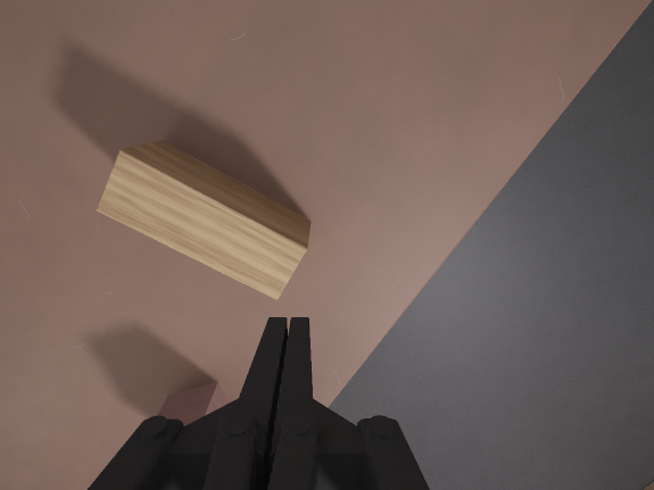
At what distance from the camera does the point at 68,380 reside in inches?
13.11

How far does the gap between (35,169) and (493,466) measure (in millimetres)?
1371

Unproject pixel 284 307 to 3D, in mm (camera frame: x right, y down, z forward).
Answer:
(-33, 49, 310)

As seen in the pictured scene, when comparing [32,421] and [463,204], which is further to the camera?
[32,421]

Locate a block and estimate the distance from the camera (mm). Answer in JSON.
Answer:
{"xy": [206, 215], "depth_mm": 224}

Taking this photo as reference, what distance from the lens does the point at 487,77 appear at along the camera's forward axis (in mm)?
254

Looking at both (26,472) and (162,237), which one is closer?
(162,237)

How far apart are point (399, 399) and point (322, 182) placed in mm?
988

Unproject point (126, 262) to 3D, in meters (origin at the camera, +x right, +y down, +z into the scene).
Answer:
(-0.150, 0.013, 0.297)

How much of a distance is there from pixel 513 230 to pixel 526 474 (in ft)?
2.63

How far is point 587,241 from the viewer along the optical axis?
0.96 metres

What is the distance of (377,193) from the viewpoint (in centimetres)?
27.9

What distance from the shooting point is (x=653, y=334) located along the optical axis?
1.04 meters

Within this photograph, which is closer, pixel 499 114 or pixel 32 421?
pixel 499 114

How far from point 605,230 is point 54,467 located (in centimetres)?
111.5

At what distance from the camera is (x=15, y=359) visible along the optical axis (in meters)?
0.33

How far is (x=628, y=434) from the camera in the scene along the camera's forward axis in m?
1.16

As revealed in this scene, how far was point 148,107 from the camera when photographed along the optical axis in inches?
10.22
